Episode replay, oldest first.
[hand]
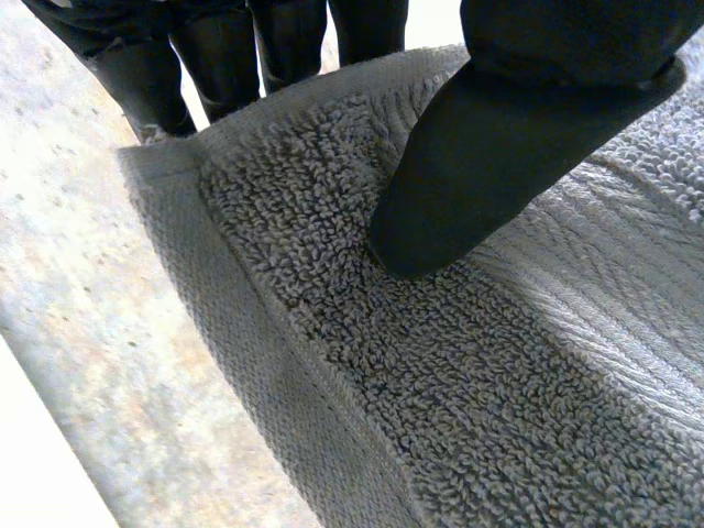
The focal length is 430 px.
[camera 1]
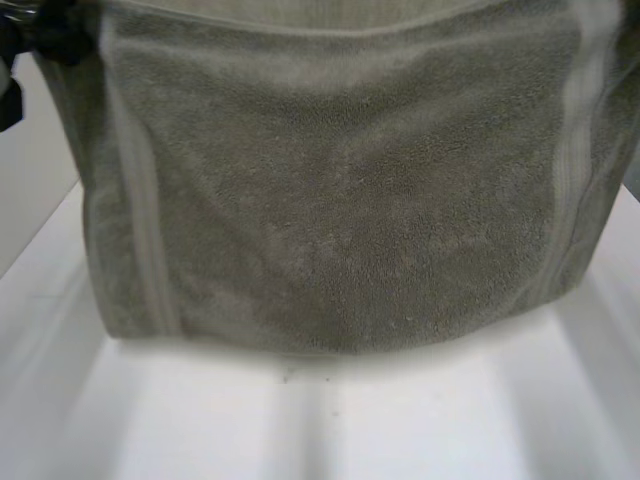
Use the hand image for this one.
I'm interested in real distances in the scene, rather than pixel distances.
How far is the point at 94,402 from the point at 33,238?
~227 mm.

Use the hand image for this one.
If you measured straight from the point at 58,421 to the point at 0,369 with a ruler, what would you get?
~93 mm.

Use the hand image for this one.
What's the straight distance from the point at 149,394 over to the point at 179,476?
~113 mm.

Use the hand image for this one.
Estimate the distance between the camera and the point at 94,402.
~545 mm.

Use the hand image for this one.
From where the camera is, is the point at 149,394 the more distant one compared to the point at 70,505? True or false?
True.

